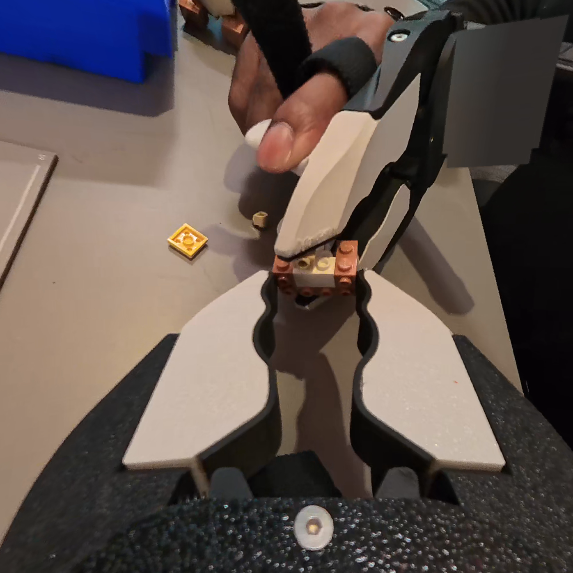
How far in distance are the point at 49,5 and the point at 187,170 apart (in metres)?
0.107

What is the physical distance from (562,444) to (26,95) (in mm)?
304

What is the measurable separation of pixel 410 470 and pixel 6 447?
0.535ft

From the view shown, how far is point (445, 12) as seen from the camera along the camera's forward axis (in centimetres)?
13.4

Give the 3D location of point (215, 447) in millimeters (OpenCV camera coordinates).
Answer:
(-13, 31, 64)

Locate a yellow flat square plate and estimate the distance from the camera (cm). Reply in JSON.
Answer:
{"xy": [187, 240], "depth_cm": 20.6}

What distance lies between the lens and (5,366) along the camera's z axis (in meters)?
0.156

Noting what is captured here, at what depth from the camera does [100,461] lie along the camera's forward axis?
0.209 ft

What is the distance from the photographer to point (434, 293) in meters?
0.242

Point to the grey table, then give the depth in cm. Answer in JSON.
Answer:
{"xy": [95, 335], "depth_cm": 17.1}

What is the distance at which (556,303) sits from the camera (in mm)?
216

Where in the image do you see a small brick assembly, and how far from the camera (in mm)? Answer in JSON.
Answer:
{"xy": [317, 271], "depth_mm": 124}

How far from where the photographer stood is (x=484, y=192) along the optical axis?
0.331 m

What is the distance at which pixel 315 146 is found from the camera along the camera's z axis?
117 mm

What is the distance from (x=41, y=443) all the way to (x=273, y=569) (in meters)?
0.146

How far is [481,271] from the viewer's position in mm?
267

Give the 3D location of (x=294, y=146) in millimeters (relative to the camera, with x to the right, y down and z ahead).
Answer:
(4, -49, 119)
